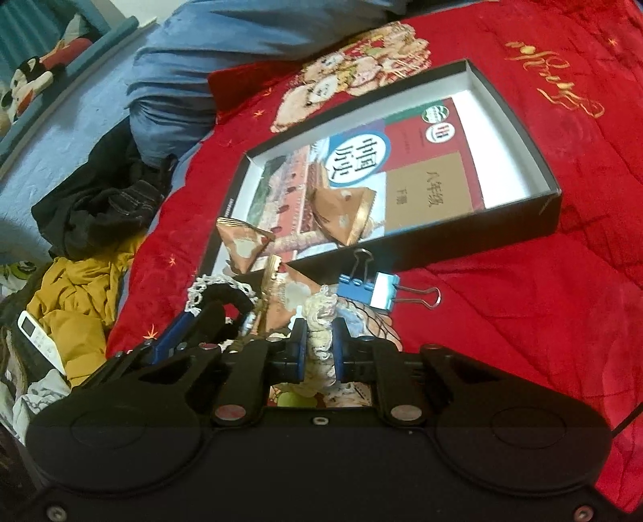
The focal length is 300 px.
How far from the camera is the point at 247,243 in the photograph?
0.293 meters

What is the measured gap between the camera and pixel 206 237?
384mm

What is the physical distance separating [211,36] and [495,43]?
1.817 feet

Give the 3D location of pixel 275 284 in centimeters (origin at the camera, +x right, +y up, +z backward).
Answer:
(-3.1, -2.2, -21.0)

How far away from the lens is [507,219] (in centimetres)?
15.6

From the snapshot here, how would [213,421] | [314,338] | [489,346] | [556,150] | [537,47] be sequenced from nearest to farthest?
[213,421] → [314,338] → [489,346] → [556,150] → [537,47]

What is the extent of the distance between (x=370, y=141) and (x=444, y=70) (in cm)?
12.4

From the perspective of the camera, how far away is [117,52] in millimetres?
702

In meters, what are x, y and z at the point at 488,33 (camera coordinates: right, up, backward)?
(0.260, 0.343, -0.314)

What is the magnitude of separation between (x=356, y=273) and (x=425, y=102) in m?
0.219

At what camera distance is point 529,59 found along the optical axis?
0.786 ft

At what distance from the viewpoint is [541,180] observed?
15.8 cm

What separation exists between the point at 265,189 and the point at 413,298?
0.245 metres

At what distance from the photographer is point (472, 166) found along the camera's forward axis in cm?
21.9

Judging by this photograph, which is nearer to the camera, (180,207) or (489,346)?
(489,346)

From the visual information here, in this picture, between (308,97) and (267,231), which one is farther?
(308,97)

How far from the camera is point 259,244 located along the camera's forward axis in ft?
0.983

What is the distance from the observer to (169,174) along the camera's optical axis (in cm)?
65.8

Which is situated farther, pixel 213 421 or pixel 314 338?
pixel 314 338

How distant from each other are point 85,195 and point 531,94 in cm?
84.5

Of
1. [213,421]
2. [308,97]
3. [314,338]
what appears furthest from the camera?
[308,97]

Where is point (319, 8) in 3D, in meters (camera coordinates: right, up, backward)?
(-0.002, 0.483, -0.443)

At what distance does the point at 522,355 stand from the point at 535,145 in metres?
0.137
